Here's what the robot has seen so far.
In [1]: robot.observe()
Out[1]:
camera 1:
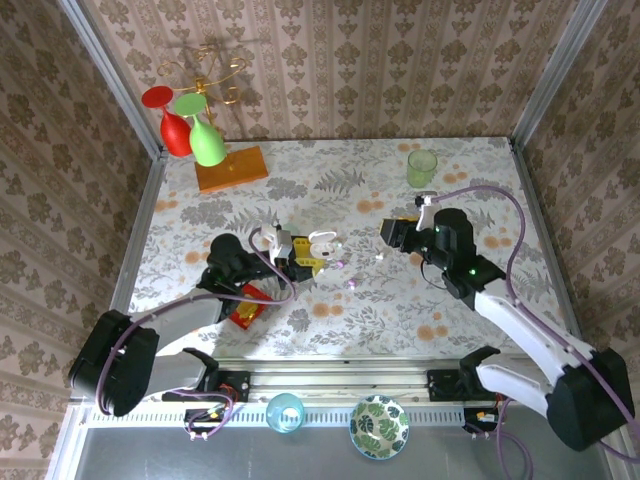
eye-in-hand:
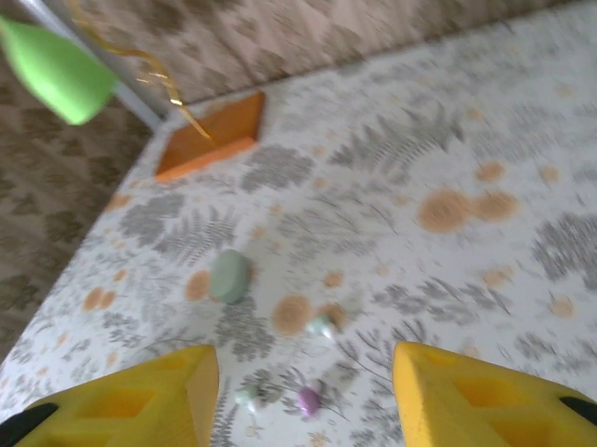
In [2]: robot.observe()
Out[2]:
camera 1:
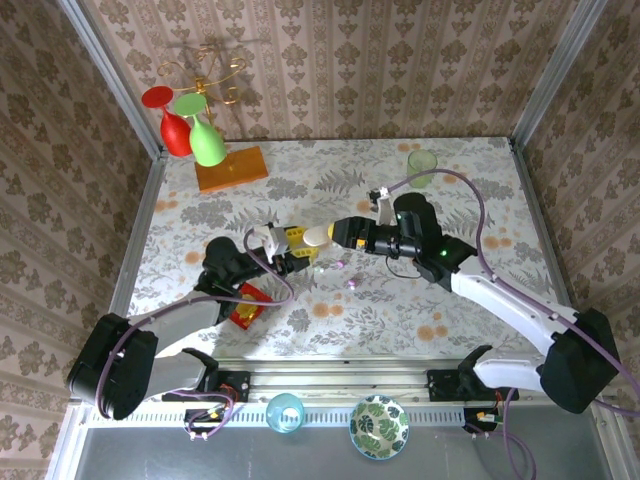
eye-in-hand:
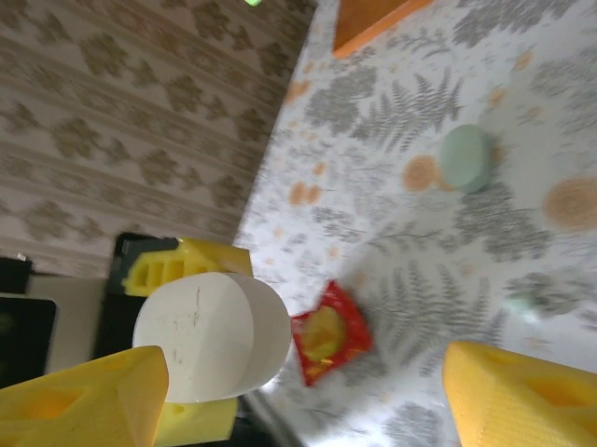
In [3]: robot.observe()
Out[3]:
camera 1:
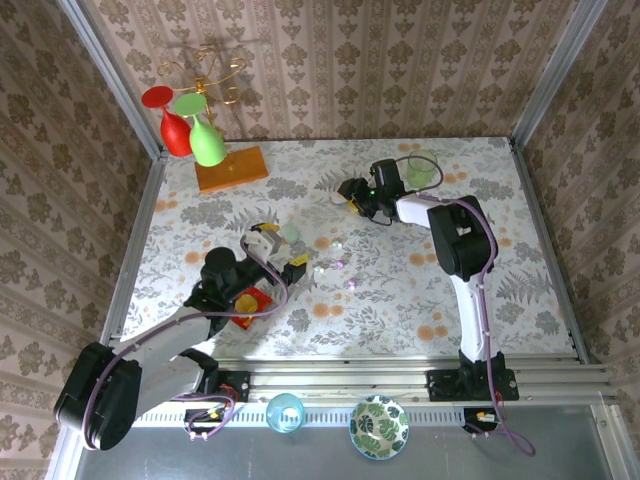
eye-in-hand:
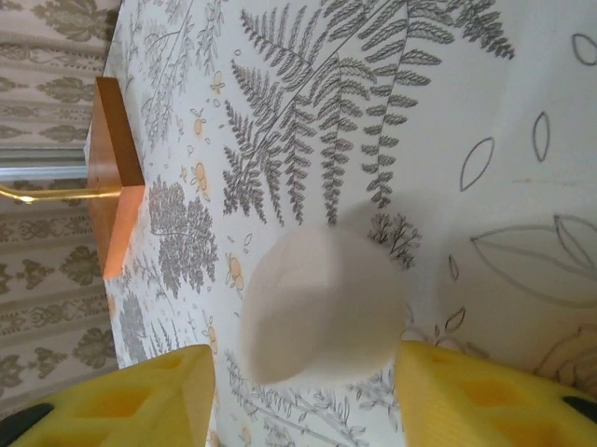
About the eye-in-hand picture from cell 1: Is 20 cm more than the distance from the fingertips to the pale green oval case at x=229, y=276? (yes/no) no
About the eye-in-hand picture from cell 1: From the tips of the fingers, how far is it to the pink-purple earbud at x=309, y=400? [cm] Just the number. 22
